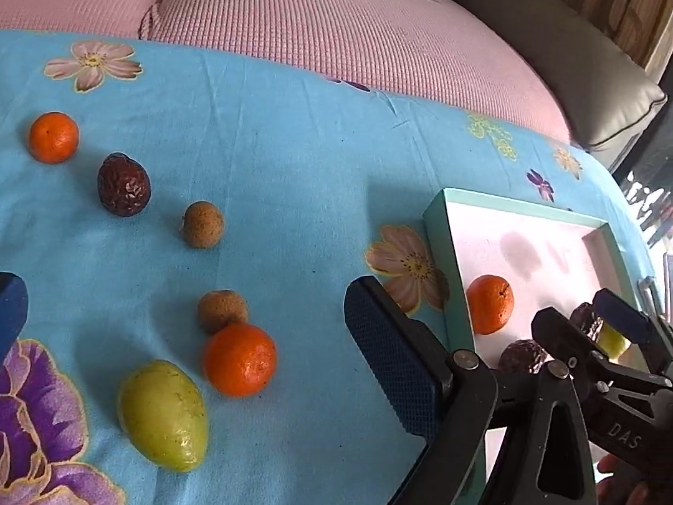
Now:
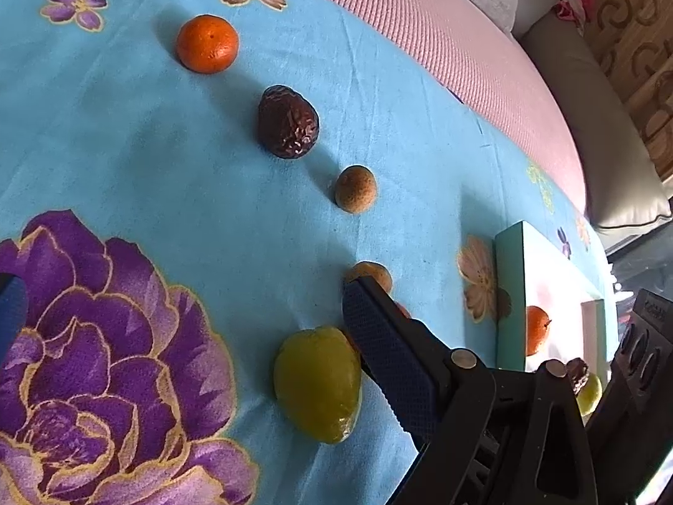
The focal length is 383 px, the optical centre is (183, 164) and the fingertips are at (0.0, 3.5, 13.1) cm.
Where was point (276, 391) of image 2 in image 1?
[121, 422]
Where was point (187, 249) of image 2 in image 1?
[37, 310]
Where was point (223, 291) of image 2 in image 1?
[68, 339]
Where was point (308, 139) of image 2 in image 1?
[133, 195]
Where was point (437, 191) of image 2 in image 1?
[328, 194]
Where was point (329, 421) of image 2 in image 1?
[173, 450]
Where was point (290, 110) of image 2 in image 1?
[111, 175]
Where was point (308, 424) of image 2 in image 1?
[154, 453]
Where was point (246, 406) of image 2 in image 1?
[99, 435]
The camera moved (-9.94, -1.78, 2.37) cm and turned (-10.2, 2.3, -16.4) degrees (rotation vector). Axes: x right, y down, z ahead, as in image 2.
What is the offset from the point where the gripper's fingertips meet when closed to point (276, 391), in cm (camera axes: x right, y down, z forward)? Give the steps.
Same point in image 1: (121, 422)
Lens distortion: too large to triangulate
Estimated depth: about 13.3 cm
Right of the camera: about 3.8 cm
Down from the camera: about 9.2 cm
Offset = (right, down, depth) - fingertips = (3.8, 9.2, 13.3) - (0.0, 3.5, 13.1) = (3.8, 5.7, 0.2) cm
Would the fingertips close on that exact spot? no
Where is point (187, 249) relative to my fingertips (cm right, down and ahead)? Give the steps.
Same point in image 1: (37, 310)
Lens distortion: too large to triangulate
Estimated depth: about 16.1 cm
Right of the camera = (x - centre x) * depth / focal length = (187 - 183) * 16.1 / 383 = 0.2 cm
Down from the camera = (y - centre y) * depth / focal length = (249 - 164) * 16.1 / 383 = 3.6 cm
Offset = (right, down, depth) - fingertips = (0.2, 3.6, 16.1) - (0.0, 3.5, 13.1) = (0.2, 0.1, 3.0) cm
Would the fingertips close on that exact spot? no
